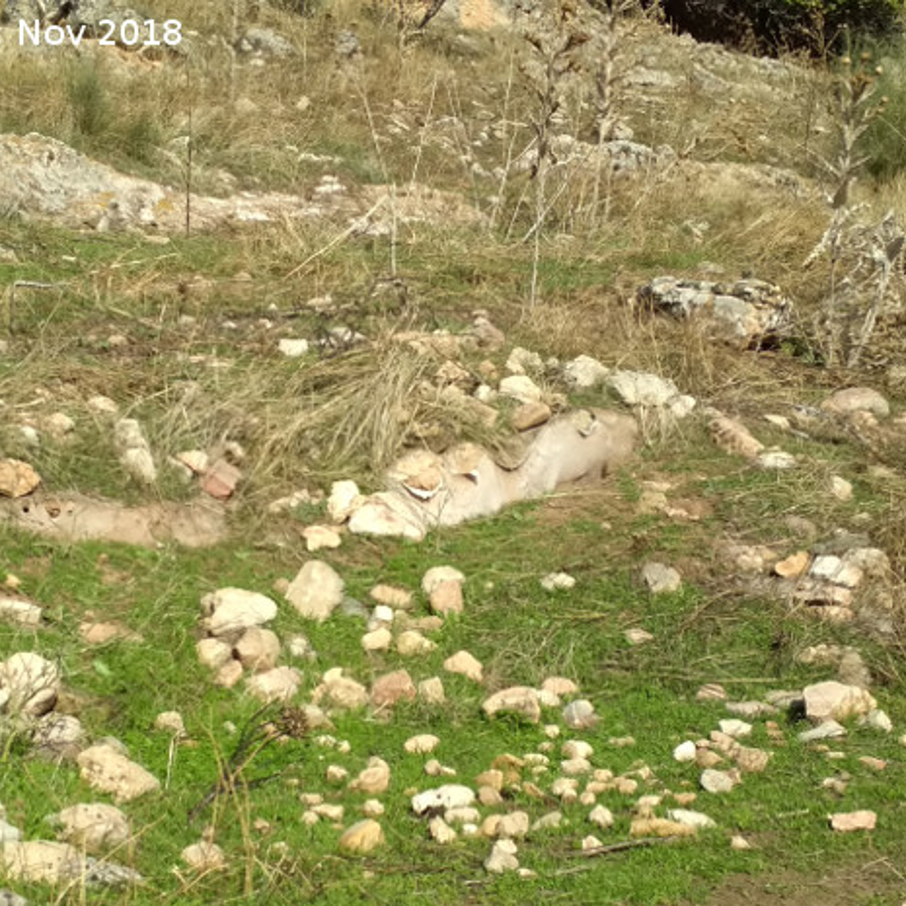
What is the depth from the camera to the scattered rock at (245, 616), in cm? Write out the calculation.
Edges: (202, 611), (279, 611)
Physical size across the view ≈ 19.0 cm
Size in pixels = 279 − 202 = 77 px
Focal length ≈ 1580 px
Distance from the camera = focal length × physical size ÷ size in pixels = 1580 × 19.0 ÷ 77 = 389.9 cm
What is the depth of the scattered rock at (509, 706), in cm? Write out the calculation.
Edges: (482, 701), (543, 709)
Physical size across the view ≈ 14.5 cm
Size in pixels = √((543 − 482)² + (709 − 701)²) = 62 px
Distance from the camera = focal length × physical size ÷ size in pixels = 1580 × 14.5 ÷ 62 = 369.5 cm
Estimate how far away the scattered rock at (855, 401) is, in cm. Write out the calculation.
Edges: (821, 405), (890, 409)
Physical size across the view ≈ 25.6 cm
Size in pixels = √((890 − 821)² + (409 − 405)²) = 69 px
Distance from the camera = focal length × physical size ÷ size in pixels = 1580 × 25.6 ÷ 69 = 586.2 cm
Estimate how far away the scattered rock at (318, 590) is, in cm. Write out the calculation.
Edges: (333, 567), (298, 615)
Physical size across the view ≈ 15.4 cm
Size in pixels = √((333 − 298)² + (615 − 567)²) = 59 px
Distance from the camera = focal length × physical size ÷ size in pixels = 1580 × 15.4 ÷ 59 = 412.4 cm
